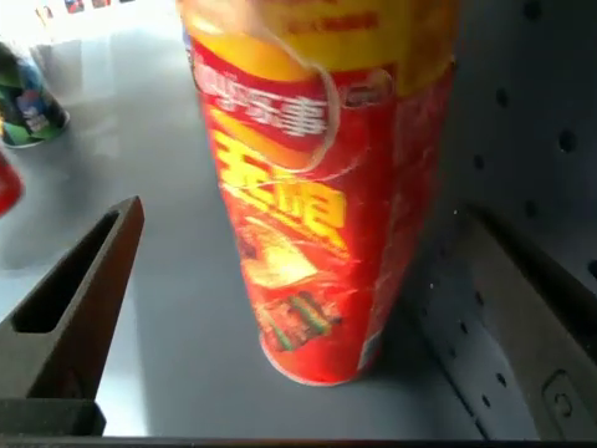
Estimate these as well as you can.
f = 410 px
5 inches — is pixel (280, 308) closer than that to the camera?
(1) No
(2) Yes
(1) No
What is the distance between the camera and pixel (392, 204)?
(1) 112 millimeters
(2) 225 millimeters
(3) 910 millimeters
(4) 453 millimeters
(1) 112 millimeters
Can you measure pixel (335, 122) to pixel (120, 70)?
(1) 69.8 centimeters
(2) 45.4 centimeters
(2) 45.4 centimeters
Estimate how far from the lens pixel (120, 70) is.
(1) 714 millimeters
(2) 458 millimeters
(2) 458 millimeters
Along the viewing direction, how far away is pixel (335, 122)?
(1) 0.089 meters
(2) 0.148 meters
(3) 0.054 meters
(1) 0.089 meters
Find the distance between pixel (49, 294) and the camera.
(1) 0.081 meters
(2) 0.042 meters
(1) 0.081 meters
